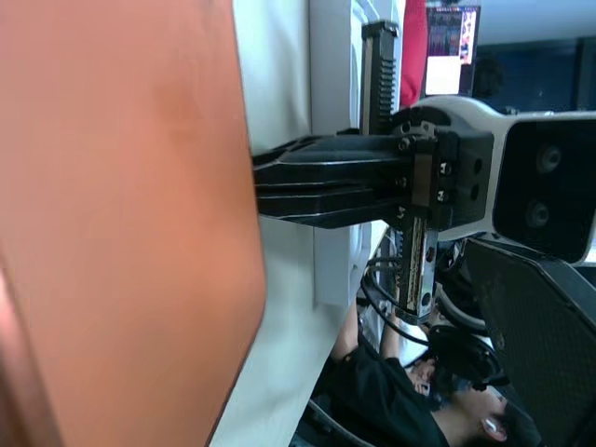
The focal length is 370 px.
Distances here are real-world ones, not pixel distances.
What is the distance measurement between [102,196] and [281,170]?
5.1cm

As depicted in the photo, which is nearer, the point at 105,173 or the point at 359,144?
the point at 105,173

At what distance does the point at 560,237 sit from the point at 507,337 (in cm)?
5.0

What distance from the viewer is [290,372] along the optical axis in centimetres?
20.6

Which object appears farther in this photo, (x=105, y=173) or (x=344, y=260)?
(x=344, y=260)

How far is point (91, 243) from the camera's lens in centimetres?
6.1

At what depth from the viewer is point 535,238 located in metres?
0.115

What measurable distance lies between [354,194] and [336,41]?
0.093 metres

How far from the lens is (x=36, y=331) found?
54mm

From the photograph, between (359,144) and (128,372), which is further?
(359,144)

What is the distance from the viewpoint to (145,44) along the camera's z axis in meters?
0.070

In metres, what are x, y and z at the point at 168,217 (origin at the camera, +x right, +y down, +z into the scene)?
(-0.028, -0.002, 0.078)

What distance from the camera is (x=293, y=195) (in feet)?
0.349

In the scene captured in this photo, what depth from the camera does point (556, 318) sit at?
2.53 inches

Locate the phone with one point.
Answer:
(122, 215)

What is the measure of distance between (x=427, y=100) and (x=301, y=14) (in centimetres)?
6.8

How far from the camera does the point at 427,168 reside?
0.427ft

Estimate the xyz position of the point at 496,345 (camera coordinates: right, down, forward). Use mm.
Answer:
(45, 27, 81)
